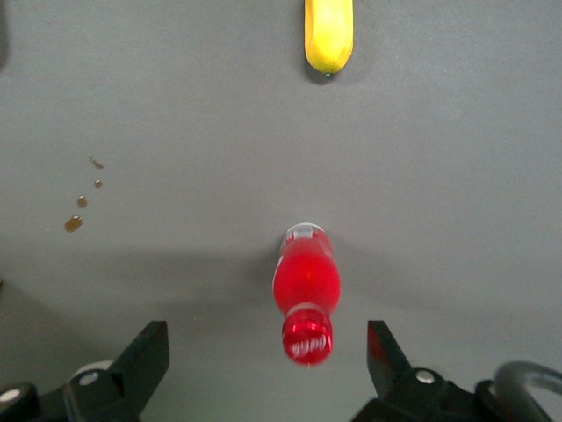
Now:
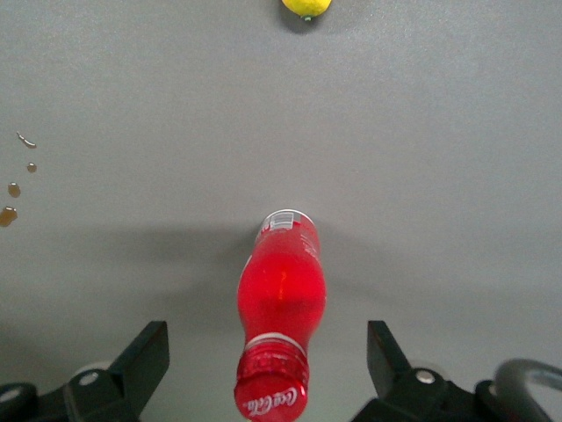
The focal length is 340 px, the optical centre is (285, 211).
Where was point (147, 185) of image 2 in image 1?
[191, 201]
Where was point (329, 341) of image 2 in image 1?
[338, 337]
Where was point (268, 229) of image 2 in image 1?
[292, 238]
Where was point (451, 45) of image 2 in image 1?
[440, 95]
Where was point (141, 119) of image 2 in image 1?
[190, 147]
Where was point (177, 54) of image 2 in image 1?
[222, 97]
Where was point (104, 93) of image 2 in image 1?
[162, 126]
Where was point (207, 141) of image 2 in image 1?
[243, 166]
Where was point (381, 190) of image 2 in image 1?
[383, 209]
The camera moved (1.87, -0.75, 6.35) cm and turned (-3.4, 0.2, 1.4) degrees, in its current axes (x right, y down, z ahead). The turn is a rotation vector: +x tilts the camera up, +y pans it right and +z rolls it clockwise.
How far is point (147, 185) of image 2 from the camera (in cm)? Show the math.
Match in image 1: (191, 201)
Lens distortion: small
Without the rotation = (191, 201) rotated by (3.4, -0.2, -1.4) degrees = (189, 183)
Shift in x = 189 - 147 = 42 px
Pixels from centre = 189 - 285 = -96 px
Depth = (focal length · move right - pixels from centre · move ahead) / shift = (340 · 1.87 - (-96) · 6.35) / 42 = (635.8 - (-609.6)) / 42 = 1245.4 / 42 = 29.7 cm
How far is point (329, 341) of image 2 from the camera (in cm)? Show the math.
Match in image 1: (338, 337)
Lens distortion: small
Without the rotation = (338, 337) rotated by (3.4, -0.2, -1.4) degrees = (339, 313)
Shift in y = 313 - 341 = -28 px
Pixels from centre = 313 - 211 = 102 px
Depth = (focal length · move down - pixels from centre · move ahead) / shift = (340 · (-0.75) - 102 · 6.35) / (-28) = (-255 - 647.7) / (-28) = -902.7 / (-28) = 32.2 cm
